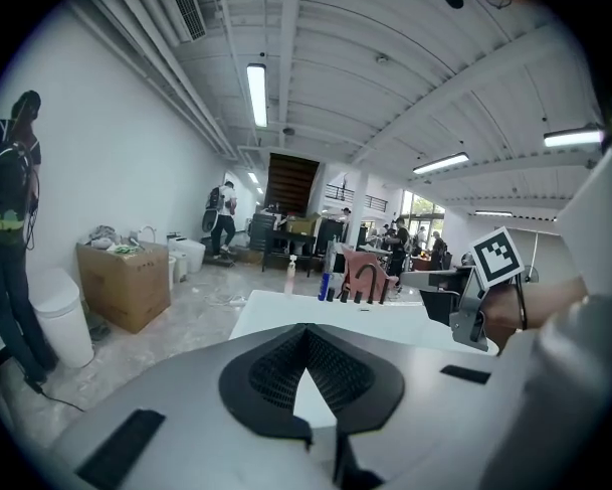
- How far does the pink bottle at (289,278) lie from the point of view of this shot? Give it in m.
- 0.869 m, roughly.
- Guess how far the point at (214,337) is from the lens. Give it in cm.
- 104.3 cm or so.
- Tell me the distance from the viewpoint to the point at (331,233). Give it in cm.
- The depth is 372.1 cm.
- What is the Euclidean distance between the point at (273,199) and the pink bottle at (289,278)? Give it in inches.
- Estimated: 171.1 in.
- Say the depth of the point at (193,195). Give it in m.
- 2.617 m or so.
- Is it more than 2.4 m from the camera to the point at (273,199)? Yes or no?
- yes
